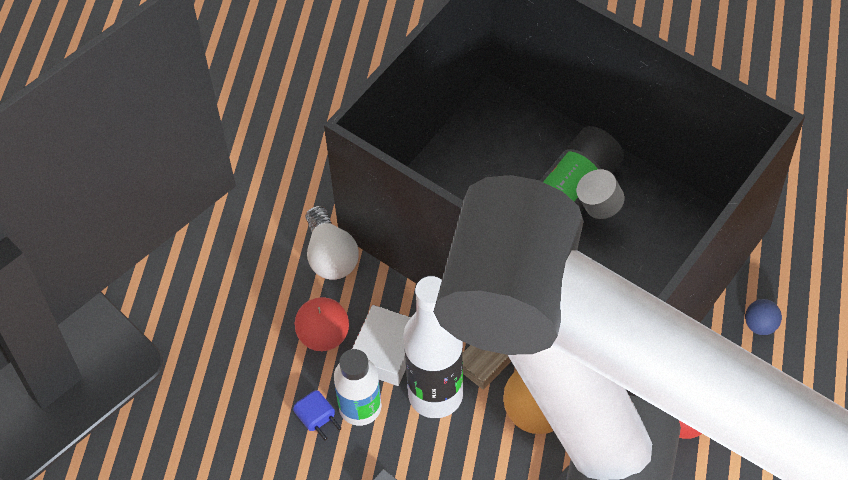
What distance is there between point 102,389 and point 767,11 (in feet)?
3.092

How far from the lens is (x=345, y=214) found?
5.832 ft

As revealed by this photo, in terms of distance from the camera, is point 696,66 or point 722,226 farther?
point 696,66

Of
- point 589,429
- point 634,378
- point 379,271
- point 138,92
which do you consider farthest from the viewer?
point 379,271

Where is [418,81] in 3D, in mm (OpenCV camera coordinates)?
(-6, -178, 1770)

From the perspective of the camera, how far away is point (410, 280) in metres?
1.798

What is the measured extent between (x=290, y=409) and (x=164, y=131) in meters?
0.340

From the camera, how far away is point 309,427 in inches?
66.55

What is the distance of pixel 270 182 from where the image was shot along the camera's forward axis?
73.69 inches

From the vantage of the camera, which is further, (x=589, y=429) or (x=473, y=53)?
(x=473, y=53)

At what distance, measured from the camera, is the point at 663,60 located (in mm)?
1702

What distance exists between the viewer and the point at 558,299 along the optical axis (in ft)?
3.969

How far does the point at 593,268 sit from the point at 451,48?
2.041 feet

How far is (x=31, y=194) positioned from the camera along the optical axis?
1499 mm

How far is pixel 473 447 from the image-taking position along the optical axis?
168.9 centimetres

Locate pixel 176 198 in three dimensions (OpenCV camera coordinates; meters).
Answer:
(-0.266, -0.045, 1.690)

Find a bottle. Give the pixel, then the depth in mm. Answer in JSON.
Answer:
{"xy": [357, 388], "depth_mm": 1637}

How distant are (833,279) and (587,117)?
34.3 cm
